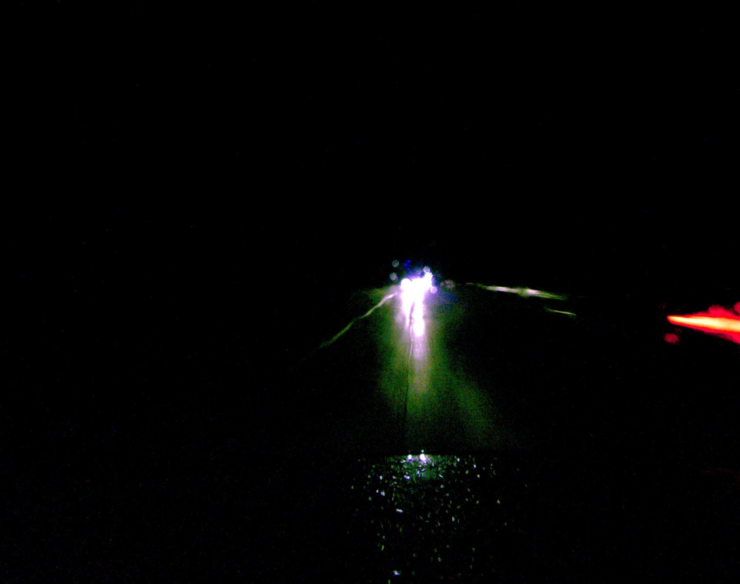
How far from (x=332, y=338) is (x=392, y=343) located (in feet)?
5.21

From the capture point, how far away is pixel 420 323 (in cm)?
1196

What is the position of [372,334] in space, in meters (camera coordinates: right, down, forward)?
(0.19, 1.23, 10.37)

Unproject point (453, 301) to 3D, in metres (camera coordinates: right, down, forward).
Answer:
(5.41, 0.57, 21.01)

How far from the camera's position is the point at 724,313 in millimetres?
3143

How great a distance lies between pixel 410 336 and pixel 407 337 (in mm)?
162

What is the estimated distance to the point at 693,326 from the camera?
3360 millimetres

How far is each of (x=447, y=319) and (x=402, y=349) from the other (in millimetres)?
4895

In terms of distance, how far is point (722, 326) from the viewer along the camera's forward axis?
9.90 feet

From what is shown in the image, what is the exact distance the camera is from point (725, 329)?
3035mm

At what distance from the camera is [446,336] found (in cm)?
932

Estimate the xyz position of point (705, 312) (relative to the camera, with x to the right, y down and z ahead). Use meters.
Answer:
(3.70, 0.23, 3.30)

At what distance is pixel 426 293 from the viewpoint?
3158 centimetres

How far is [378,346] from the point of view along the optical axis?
8.57 meters

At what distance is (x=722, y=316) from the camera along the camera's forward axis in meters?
3.06
